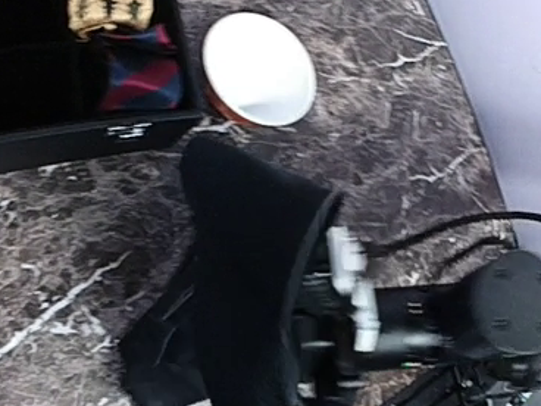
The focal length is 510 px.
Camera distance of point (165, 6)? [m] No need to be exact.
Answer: 0.40 meters.
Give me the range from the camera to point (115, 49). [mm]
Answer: Close to 354 millimeters.
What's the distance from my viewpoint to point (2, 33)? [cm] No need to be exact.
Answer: Estimated at 34 centimeters.
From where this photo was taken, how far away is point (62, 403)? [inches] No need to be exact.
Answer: It's 14 inches away.
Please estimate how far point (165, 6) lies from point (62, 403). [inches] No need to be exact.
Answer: Best guess: 13 inches.
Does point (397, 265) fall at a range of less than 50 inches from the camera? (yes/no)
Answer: Yes.
